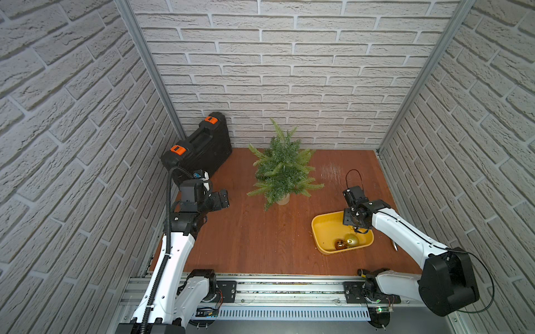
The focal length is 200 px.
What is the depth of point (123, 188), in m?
0.732
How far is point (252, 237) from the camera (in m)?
0.892
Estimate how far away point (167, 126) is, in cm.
104.2
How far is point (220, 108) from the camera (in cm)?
106.2
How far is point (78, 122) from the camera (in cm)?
55.4
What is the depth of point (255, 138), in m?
1.222
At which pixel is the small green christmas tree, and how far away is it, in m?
(280, 171), 0.828 m
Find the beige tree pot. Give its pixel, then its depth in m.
(286, 199), 0.970 m
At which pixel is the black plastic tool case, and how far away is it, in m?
(205, 148), 0.935 m
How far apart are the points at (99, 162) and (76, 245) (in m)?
0.241
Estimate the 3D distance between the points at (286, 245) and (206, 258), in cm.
33.6
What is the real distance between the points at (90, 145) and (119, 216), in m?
0.265
